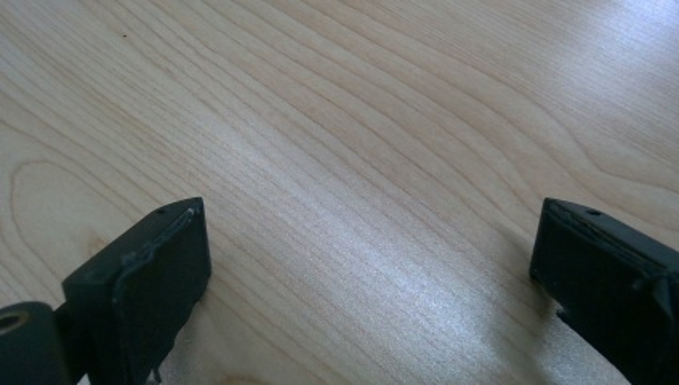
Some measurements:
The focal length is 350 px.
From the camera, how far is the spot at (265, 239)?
10.3 centimetres
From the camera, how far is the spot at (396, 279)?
9.7 centimetres
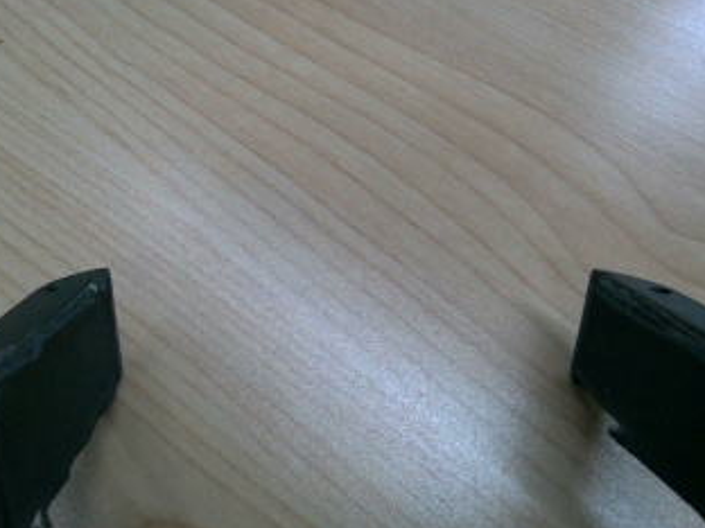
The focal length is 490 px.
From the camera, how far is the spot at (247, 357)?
9.8 centimetres
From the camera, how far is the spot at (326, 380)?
9.8 centimetres
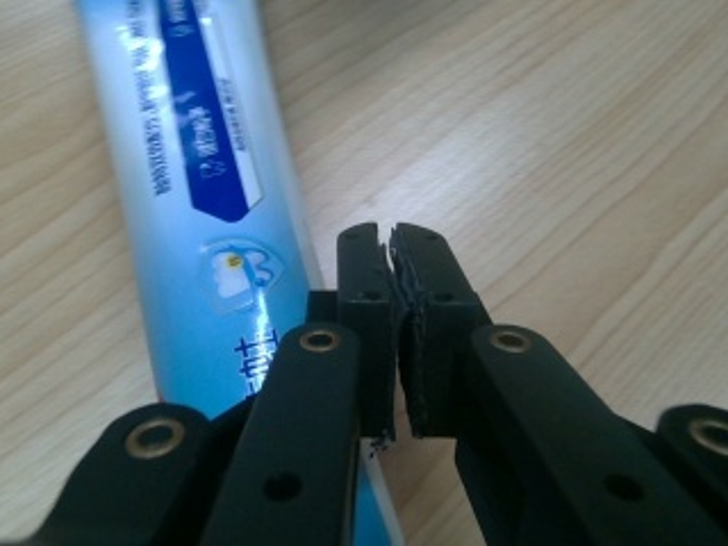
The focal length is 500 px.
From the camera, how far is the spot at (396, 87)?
15.3 centimetres
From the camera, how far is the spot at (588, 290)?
13.5 centimetres
